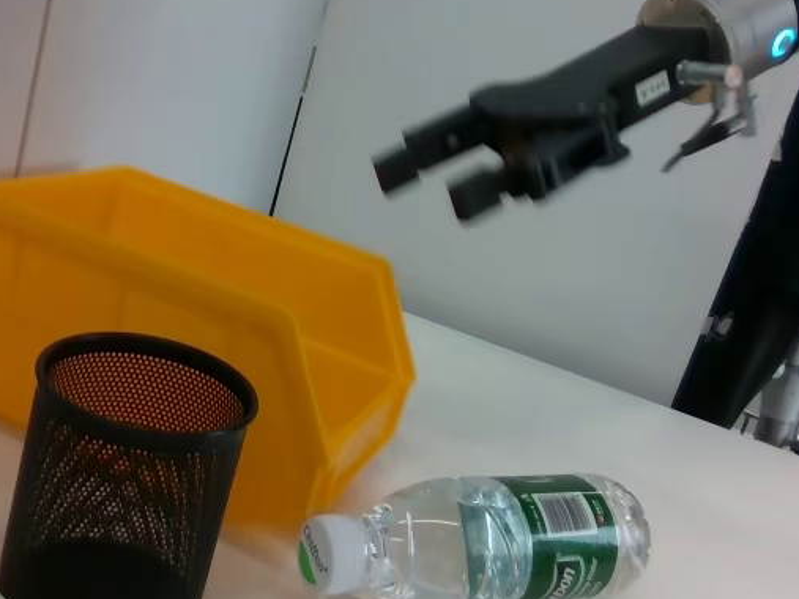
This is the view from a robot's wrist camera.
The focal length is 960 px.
line length the yellow bin near [106, 249] to the cap near [334, 541] = 16.7 cm
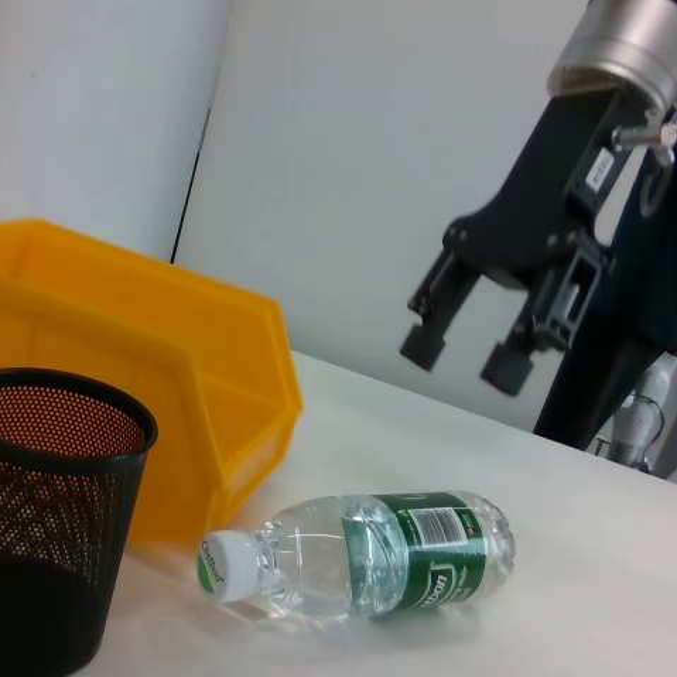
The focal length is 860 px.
line length the cap near [228, 553] to the bottle near [354, 556] = 6.6 cm
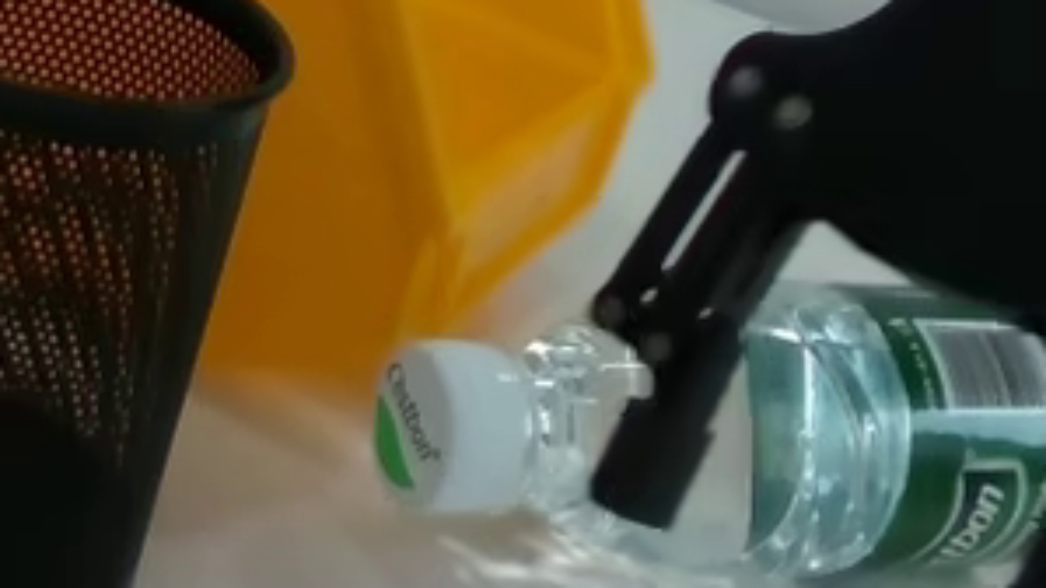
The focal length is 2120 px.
line length the bottle near [897, 432] to the cap near [453, 425] = 9.3 cm
